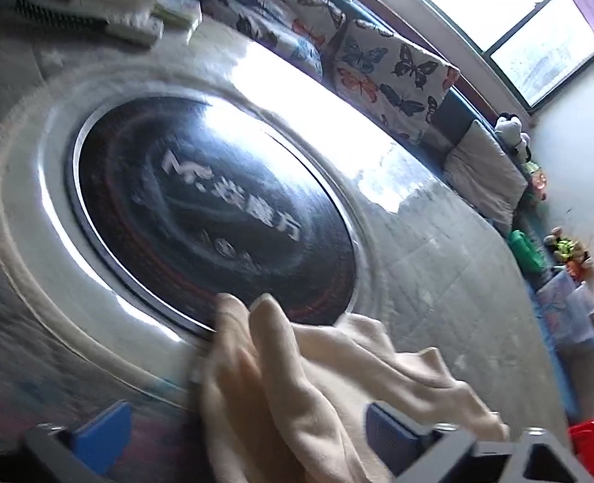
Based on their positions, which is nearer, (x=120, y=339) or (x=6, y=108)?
(x=120, y=339)

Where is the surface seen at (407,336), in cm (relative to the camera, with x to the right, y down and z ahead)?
(9.1, 7.4, 32.1)

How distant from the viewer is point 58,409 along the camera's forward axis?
0.431 ft

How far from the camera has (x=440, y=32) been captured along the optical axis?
2.477 m

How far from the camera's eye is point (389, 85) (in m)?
1.899

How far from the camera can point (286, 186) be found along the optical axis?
0.344m

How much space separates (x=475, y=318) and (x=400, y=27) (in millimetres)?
2303

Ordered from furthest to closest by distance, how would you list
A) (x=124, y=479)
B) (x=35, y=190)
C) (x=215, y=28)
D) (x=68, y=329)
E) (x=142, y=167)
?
1. (x=215, y=28)
2. (x=142, y=167)
3. (x=35, y=190)
4. (x=68, y=329)
5. (x=124, y=479)

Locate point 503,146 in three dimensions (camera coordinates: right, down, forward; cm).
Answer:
(128.1, -62.7, 228.8)

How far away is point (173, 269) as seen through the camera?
219 mm

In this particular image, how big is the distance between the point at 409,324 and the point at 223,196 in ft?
0.606

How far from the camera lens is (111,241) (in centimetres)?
20.3

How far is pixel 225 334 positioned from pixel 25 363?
0.321 feet

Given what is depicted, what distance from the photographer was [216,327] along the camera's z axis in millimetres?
207

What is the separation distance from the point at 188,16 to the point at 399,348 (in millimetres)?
423

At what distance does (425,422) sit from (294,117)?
1.094ft

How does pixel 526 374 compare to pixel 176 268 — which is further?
pixel 526 374

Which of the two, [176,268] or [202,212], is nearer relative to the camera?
[176,268]

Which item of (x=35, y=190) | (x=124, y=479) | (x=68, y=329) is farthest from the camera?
(x=35, y=190)

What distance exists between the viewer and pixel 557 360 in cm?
174.4

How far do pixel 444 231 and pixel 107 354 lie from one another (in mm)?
476

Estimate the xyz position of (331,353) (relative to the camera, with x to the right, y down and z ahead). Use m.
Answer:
(0.020, 0.062, 0.225)

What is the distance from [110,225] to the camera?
20.9cm
